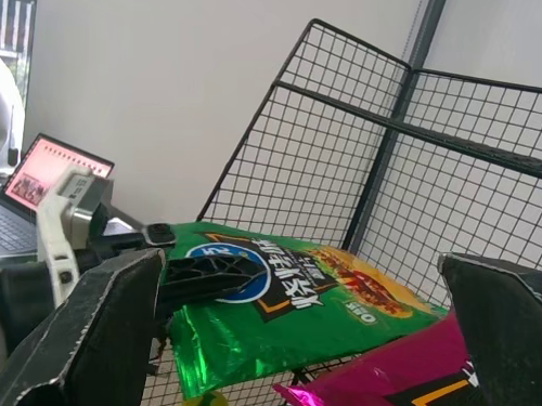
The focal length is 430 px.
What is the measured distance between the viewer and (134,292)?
8.1 centimetres

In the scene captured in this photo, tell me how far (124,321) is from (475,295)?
6.9 centimetres

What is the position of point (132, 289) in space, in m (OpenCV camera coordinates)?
(-0.026, 0.016, 0.081)

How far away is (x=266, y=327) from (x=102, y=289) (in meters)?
0.161

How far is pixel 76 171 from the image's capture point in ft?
0.811

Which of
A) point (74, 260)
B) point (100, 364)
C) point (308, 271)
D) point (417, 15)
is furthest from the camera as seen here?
point (417, 15)

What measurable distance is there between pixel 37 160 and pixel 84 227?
0.876m

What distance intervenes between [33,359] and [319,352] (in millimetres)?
178

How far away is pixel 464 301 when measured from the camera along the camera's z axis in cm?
9.3

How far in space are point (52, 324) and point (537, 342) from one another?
0.077 metres

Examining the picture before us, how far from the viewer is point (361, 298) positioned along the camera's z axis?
281 mm

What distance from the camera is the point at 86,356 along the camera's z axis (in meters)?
0.061

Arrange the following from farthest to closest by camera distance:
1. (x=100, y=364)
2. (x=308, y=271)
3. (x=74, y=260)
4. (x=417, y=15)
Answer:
(x=417, y=15) → (x=308, y=271) → (x=74, y=260) → (x=100, y=364)

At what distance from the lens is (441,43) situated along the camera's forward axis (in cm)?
74.8

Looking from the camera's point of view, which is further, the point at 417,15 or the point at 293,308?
the point at 417,15

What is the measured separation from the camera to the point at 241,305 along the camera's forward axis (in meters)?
0.234

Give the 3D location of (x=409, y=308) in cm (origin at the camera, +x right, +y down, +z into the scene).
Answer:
(9.3, 7.1, 28.9)

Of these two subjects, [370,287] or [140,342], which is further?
[370,287]

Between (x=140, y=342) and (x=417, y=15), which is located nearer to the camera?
(x=140, y=342)

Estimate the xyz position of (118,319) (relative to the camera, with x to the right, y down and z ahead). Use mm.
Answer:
(-26, 20, 72)

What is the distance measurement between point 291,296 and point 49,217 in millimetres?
138

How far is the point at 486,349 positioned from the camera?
8.3 cm

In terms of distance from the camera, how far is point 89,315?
2.63 inches
